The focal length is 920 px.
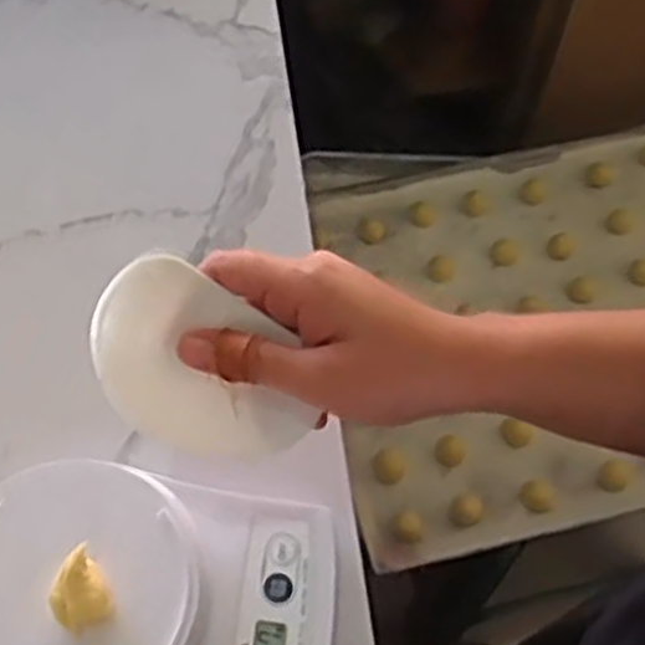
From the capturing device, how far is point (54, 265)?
566 millimetres

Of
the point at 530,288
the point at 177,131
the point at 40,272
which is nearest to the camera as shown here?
the point at 40,272

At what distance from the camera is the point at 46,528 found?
1.474 ft

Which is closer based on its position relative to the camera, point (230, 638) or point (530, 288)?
point (230, 638)

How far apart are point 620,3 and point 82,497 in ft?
2.56

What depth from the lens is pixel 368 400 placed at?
371mm

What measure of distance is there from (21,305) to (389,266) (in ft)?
1.53

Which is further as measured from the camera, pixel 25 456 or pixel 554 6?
pixel 554 6

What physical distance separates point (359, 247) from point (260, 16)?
31.9cm

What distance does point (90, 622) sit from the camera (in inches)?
16.67

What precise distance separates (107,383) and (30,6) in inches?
16.19

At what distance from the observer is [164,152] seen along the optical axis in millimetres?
613

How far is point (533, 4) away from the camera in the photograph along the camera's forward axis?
0.97 meters

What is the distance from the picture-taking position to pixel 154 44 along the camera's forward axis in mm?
664

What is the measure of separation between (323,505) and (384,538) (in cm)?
32.5

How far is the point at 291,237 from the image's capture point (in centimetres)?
57.9

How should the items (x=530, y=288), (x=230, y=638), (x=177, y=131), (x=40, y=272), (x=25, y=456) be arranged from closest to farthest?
1. (x=230, y=638)
2. (x=25, y=456)
3. (x=40, y=272)
4. (x=177, y=131)
5. (x=530, y=288)

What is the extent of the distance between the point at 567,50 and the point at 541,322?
2.341 feet

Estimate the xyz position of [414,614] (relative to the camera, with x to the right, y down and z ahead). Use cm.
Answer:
(11.7, 37.2, 119.3)

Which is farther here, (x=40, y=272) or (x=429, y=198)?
(x=429, y=198)

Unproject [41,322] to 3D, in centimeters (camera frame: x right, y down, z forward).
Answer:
(-16.8, 0.0, 54.7)

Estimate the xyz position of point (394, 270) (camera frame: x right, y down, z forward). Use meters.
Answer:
(0.073, -0.053, 0.942)

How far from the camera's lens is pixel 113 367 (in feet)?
1.24
